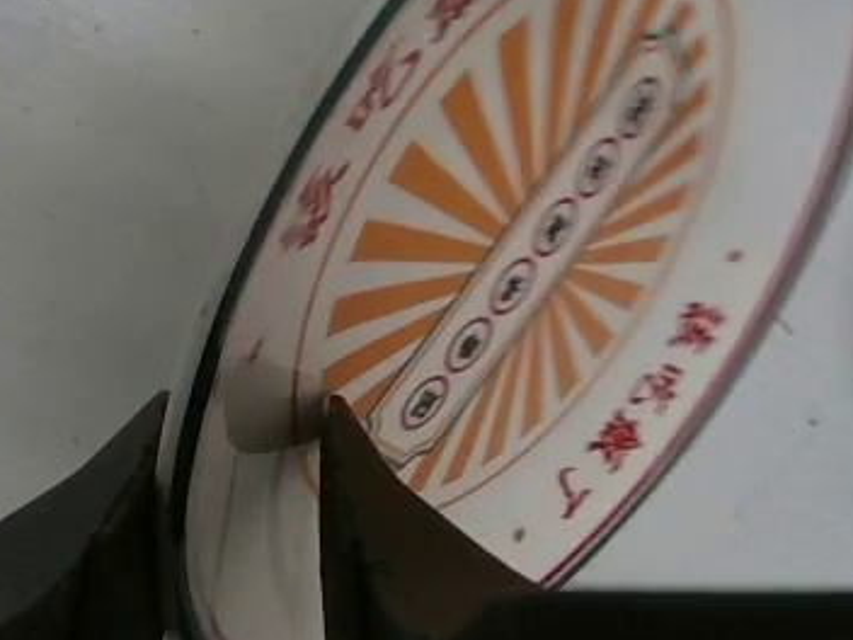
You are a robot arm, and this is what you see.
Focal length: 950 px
1. Does the hand's line of travel pass the plate at [539, 214] at a distance of 4 centimeters or less?
No
2. How much approach distance remains between the fingertips and the plate at [539, 214] (cm)? Number only.
3.7
